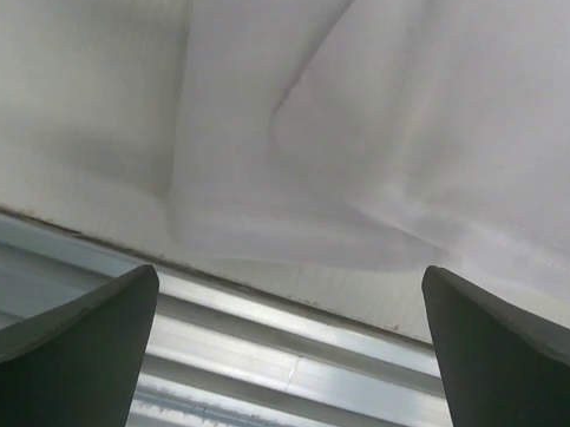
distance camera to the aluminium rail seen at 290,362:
201 mm
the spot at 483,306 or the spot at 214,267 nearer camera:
the spot at 483,306
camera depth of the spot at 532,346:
83 mm
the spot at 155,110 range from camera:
169 mm
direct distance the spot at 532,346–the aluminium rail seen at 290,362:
132 mm
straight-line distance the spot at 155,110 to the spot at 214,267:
65 mm
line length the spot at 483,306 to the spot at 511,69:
105 mm
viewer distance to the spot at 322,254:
189 mm
